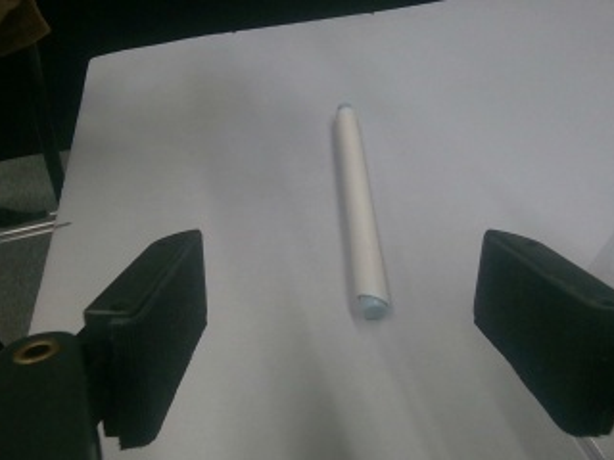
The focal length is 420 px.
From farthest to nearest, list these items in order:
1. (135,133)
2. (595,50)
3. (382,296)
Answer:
(595,50)
(135,133)
(382,296)

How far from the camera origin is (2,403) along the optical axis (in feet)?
0.17

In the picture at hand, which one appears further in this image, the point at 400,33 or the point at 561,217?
the point at 400,33

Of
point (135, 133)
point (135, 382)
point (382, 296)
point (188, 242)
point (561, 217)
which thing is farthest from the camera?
point (135, 133)

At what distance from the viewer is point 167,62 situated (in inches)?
13.30

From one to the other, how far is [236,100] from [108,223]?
0.421 ft

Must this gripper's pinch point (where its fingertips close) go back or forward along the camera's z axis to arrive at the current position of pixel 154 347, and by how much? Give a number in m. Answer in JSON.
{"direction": "back", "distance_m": 0.043}

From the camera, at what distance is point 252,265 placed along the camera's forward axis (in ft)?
0.63

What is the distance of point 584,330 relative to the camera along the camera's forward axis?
0.228 ft

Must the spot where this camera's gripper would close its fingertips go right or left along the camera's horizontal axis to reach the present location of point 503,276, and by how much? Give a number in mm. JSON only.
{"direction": "right", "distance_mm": 36}

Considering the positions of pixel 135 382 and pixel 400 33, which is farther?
pixel 400 33

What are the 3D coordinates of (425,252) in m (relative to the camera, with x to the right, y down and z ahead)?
(0.054, 0.010, 0.193)

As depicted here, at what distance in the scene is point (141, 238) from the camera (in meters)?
0.21

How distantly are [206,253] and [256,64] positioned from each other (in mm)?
192

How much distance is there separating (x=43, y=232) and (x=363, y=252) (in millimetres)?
1261

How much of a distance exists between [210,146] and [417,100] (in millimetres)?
140

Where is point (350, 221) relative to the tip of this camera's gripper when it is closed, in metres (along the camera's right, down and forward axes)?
(0.014, -0.011, 0.087)

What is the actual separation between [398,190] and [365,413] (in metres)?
0.12

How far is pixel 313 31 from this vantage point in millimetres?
364

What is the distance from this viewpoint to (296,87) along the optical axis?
0.984 ft

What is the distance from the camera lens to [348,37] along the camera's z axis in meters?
0.35

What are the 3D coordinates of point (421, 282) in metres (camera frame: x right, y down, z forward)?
(0.049, 0.023, 0.182)

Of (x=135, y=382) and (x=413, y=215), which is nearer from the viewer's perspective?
(x=135, y=382)

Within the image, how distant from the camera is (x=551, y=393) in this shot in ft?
0.26

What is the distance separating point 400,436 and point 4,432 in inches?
4.83

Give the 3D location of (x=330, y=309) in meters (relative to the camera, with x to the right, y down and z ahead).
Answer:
(0.010, 0.033, 0.174)

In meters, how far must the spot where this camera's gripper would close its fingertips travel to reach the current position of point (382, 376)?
0.07
